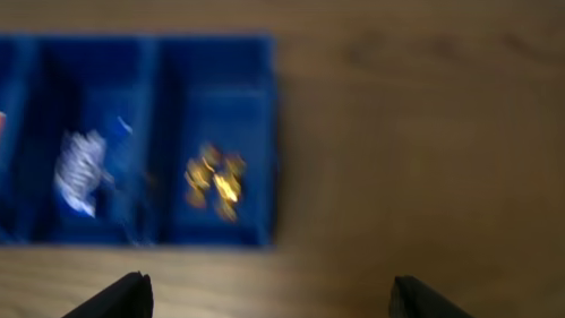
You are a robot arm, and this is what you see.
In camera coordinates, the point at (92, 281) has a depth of 31 cm.
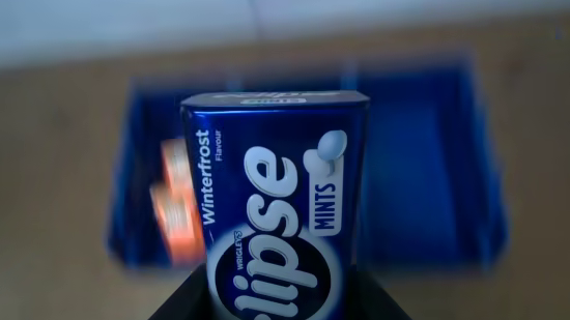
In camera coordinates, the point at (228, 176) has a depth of 6 cm.
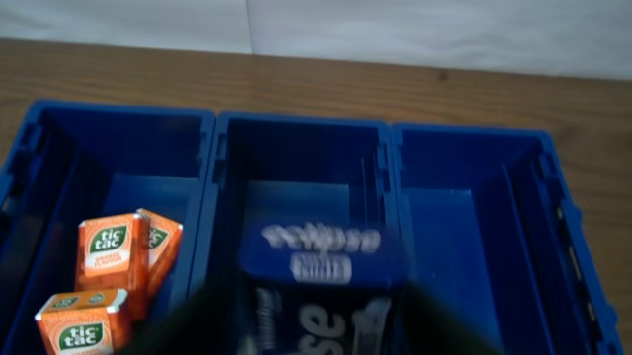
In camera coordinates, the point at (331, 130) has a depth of 19 cm.
